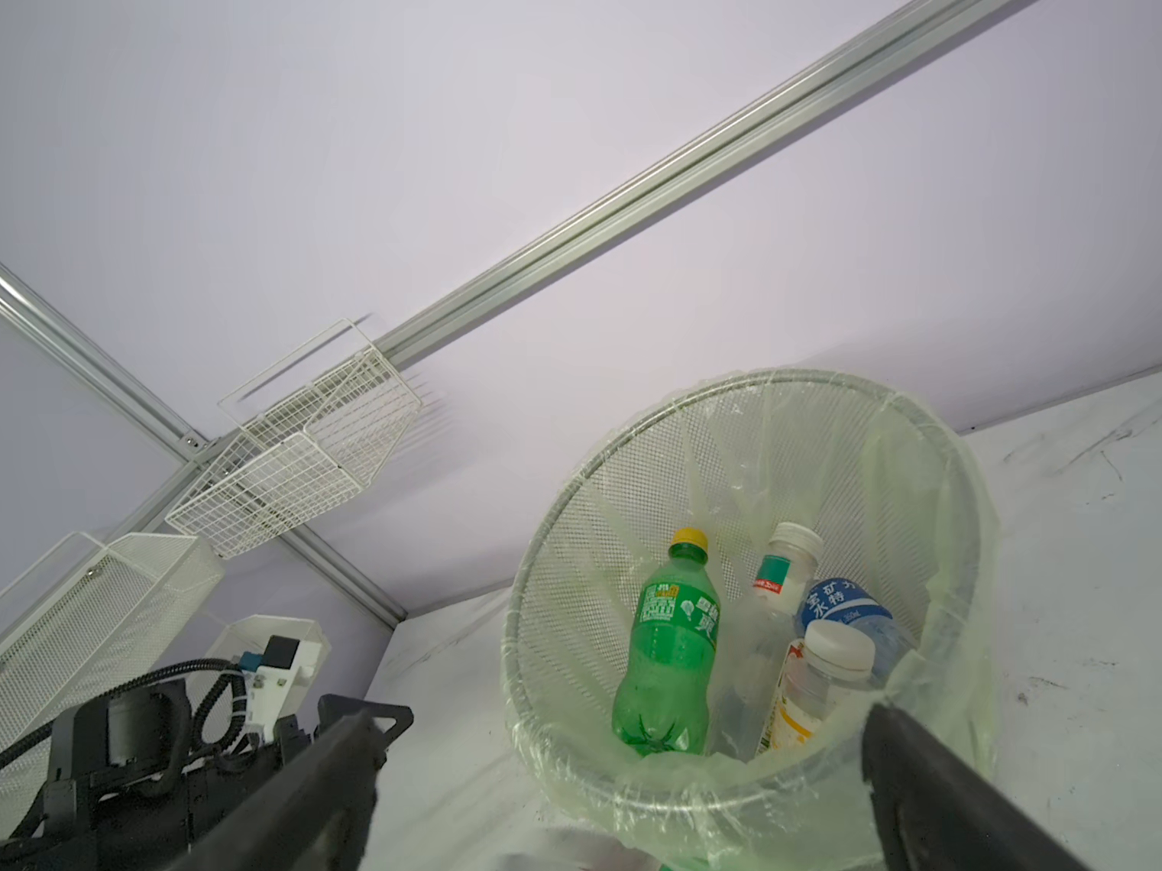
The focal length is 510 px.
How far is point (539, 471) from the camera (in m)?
0.73
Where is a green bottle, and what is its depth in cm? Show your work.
Position in the image: (672, 636)
Endpoints: (630, 638), (716, 646)
Span in pixels = √((716 - 630)² + (646 - 638)²) = 86 px
Actual span ≈ 6.0 cm
Distance from the camera = focal length × actual span / span in pixels = 510 × 6.0 / 86 = 35.6 cm
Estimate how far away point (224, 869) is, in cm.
6.1
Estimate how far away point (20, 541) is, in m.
0.58
